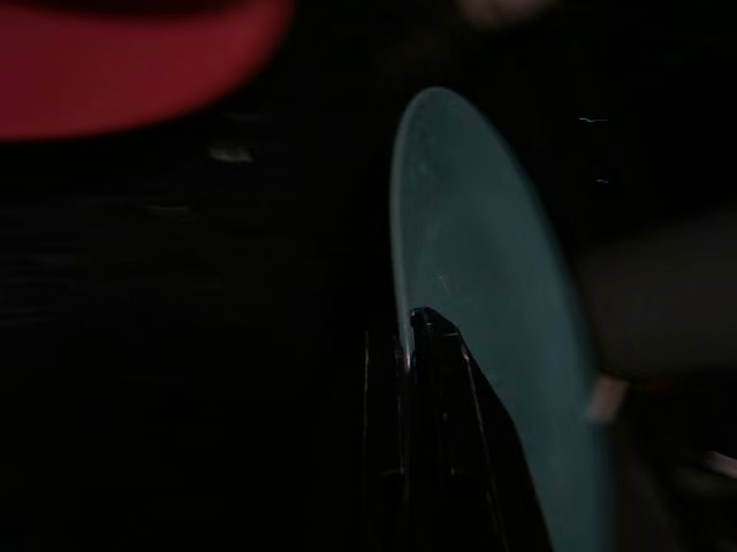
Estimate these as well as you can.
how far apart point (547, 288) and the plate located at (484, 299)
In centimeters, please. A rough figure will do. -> Around 7 centimeters
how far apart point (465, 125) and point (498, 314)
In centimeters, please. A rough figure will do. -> Around 8 centimeters
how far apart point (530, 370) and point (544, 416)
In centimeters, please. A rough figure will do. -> Around 2 centimeters
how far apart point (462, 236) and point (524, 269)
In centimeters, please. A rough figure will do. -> Around 6 centimeters
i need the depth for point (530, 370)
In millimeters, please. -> Around 211 millimeters
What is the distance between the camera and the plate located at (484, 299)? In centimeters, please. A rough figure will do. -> Around 19 centimeters
